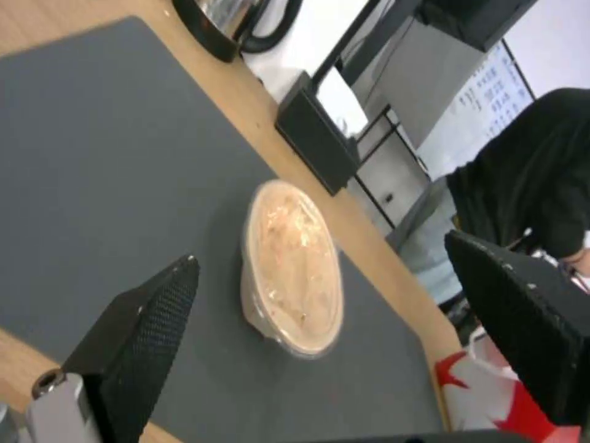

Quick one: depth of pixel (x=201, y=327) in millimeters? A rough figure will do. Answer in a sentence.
It's about 283 millimeters away.
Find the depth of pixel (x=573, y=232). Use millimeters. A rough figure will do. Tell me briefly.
About 1013 millimeters.
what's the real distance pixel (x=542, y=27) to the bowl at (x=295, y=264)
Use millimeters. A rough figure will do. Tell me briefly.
Straight line: 2807 millimeters.
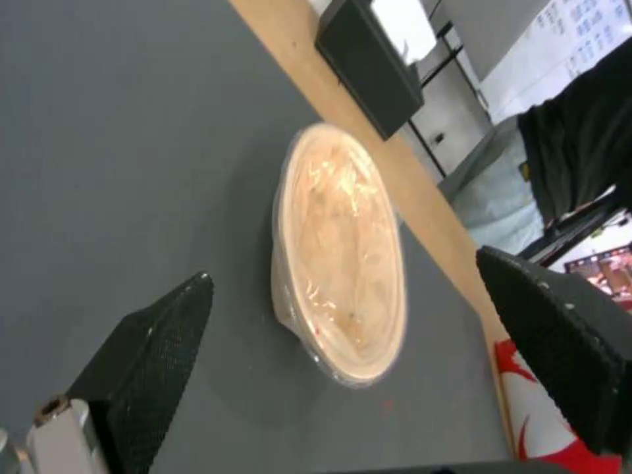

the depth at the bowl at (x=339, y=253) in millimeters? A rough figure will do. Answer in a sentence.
The camera is 325 millimeters from the bowl at (x=339, y=253).
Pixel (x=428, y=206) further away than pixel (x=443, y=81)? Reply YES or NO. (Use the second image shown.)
NO
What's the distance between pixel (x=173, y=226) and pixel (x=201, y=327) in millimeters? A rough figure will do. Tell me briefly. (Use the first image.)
~88 millimeters
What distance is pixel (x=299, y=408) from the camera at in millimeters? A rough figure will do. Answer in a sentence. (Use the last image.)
The camera is 243 millimeters from pixel (x=299, y=408).
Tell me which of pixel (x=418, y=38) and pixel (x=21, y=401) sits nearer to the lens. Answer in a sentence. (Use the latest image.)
Pretty sure it's pixel (x=21, y=401).
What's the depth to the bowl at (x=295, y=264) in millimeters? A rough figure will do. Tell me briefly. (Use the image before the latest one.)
Maybe 411 millimeters.
